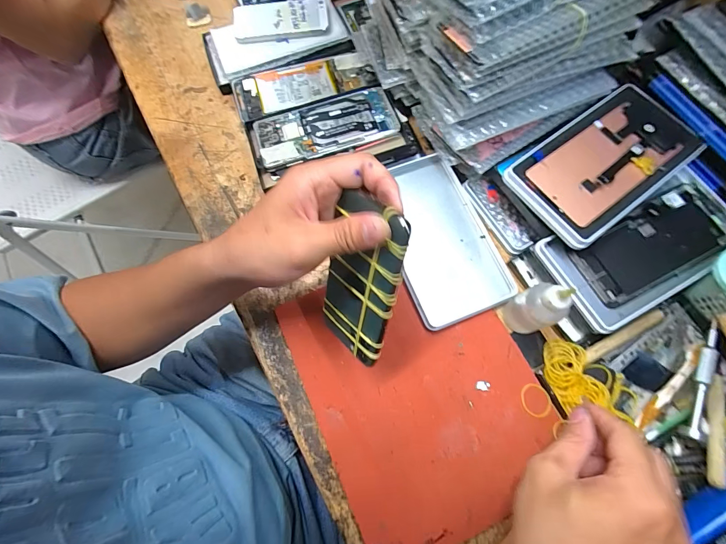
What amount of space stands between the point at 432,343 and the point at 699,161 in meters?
0.32

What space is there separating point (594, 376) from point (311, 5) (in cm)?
54.5

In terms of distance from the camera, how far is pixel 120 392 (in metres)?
0.32

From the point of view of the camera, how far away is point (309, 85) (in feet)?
1.39

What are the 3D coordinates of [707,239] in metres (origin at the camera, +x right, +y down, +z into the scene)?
(0.331, -0.031, 0.327)

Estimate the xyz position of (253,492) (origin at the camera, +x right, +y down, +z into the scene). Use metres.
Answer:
(-0.105, 0.212, 0.339)

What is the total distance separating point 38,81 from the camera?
538mm

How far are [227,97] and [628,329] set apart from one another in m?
0.53

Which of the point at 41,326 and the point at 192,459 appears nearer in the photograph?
the point at 41,326

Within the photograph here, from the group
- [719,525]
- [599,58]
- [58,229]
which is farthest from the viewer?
[58,229]

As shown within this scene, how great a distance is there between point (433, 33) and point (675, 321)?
0.36 m

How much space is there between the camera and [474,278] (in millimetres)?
357

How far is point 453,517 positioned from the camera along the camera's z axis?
0.30 m

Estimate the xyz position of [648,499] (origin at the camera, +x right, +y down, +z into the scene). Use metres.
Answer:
(0.157, 0.125, 0.190)

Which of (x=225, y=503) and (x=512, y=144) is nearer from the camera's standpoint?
(x=225, y=503)

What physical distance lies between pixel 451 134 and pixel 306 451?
340 mm

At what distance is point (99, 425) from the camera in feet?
0.93

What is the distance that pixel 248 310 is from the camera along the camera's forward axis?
0.36 m

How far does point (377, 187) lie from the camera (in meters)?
0.23

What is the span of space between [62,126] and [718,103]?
883mm

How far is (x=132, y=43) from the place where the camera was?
18.54 inches

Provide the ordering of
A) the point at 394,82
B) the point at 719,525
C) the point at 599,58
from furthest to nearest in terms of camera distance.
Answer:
the point at 394,82 > the point at 599,58 > the point at 719,525

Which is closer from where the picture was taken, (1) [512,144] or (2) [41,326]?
(2) [41,326]
